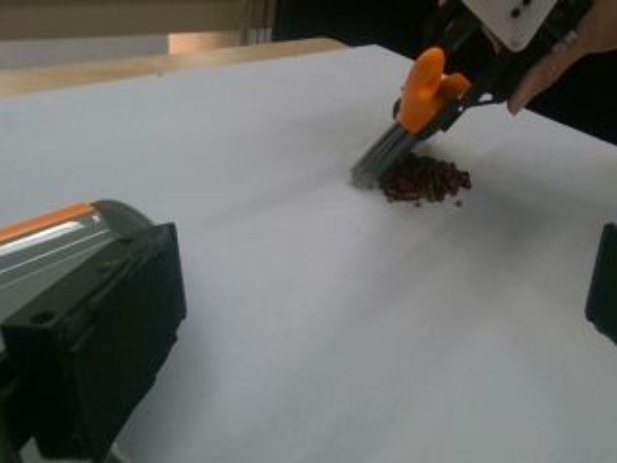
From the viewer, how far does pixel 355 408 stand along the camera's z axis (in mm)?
186

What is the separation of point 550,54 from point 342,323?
21.8 centimetres

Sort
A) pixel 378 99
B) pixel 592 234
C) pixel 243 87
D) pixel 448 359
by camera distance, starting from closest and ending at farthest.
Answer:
pixel 448 359 → pixel 592 234 → pixel 243 87 → pixel 378 99

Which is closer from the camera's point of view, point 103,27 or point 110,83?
point 110,83

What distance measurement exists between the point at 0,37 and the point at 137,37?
41.5 centimetres

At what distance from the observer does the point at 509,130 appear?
0.50 metres

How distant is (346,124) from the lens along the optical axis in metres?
0.43

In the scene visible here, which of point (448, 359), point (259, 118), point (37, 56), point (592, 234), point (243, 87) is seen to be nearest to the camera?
point (448, 359)

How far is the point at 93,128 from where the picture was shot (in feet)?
1.12

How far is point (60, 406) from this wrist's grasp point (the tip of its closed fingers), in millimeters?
76

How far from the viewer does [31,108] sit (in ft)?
1.15

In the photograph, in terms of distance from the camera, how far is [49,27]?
1.36 meters

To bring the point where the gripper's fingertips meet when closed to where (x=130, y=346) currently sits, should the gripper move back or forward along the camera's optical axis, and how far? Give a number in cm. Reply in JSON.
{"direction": "back", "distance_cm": 3.9}

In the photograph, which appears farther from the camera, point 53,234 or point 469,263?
point 469,263

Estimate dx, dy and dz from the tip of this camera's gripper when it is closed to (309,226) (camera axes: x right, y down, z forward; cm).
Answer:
(-1.8, -0.5, 17.3)

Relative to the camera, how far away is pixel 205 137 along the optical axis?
35.7 cm

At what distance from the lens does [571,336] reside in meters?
0.24

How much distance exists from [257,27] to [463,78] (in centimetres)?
169.8

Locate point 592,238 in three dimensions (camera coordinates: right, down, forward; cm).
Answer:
(23.8, 0.6, 33.0)

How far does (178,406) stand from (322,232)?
0.14m

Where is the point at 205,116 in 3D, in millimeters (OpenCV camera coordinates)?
(-93, -104, 387)

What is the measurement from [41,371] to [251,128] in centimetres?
34.4

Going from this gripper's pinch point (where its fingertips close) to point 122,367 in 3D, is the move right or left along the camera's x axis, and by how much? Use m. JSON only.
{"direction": "left", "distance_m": 0.048}

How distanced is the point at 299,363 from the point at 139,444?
0.07 meters

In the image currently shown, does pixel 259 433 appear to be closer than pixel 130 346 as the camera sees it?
No

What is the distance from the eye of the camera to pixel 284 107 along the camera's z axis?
436 millimetres

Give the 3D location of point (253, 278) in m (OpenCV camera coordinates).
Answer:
(-0.030, 0.026, 0.238)
